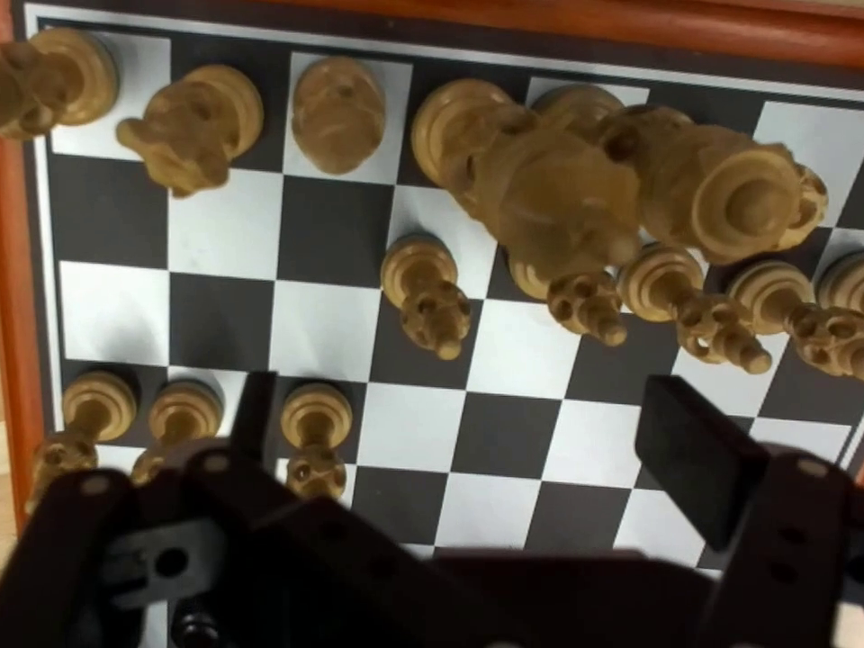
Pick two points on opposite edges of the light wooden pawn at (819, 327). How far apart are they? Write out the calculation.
Physical span: about 1.8 cm
Endpoints: (800, 356), (834, 307)
Span in the image = sqrt((834 - 800)^2 + (356 - 307)^2) = 60 px
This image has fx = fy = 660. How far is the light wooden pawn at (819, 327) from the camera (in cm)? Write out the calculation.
Depth = focal length * physical span / span in the image = 660 * 1.8 / 60 = 19.8 cm
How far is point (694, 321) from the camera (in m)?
0.21
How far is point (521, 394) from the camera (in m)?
0.27
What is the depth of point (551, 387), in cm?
26.6
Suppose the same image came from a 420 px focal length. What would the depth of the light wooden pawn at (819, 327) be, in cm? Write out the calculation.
Depth = focal length * physical span / span in the image = 420 * 1.8 / 60 = 12.6 cm
